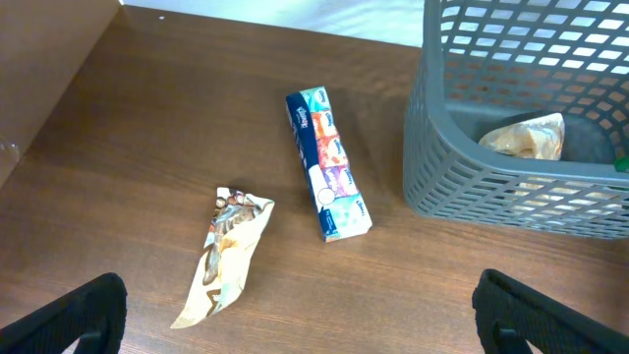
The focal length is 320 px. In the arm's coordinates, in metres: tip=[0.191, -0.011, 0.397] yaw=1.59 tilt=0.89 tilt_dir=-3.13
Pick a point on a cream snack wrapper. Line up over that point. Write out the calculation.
Cream snack wrapper: pixel (243, 210)
Going straight down, the gripper lands at: (309, 318)
Offset right in the image ≈ -0.103 m
Offset up in the image ≈ 0.146 m
Image right, in the arm's axes = (cos(yaw), sin(yaw)) = (cos(1.59), sin(1.59)) = (-0.019, 1.000)
Image up, in the arm's axes = (-sin(yaw), cos(yaw)) = (-1.000, -0.019)
Move = offset right × image right + offset up × image up = -0.103 × (-0.019, 1.000) + 0.146 × (-1.000, -0.019) = (-0.144, -0.106) m
Goal = tip + move = (0.191, -0.011) + (-0.144, -0.106) = (0.047, -0.117) m
Distance to move = √((-0.144)² + (-0.106)²) = 0.179 m
Lined up before the move (within 0.02 m)? 0.179 ≥ 0.02, so no
